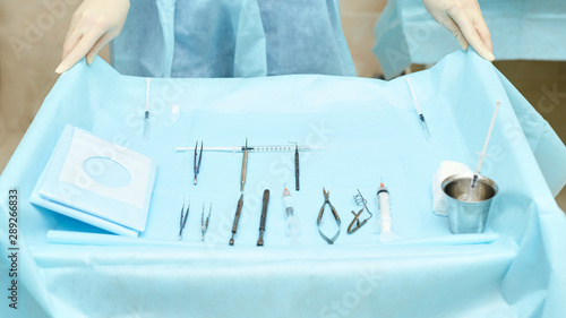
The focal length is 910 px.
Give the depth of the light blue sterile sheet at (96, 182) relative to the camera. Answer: 1.09 m
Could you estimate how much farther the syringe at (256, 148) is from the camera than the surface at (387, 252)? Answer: 0.23 m
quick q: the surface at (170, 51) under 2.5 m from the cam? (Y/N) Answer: Y
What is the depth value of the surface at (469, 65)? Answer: 1.27 m
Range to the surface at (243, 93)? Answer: 1.34 m
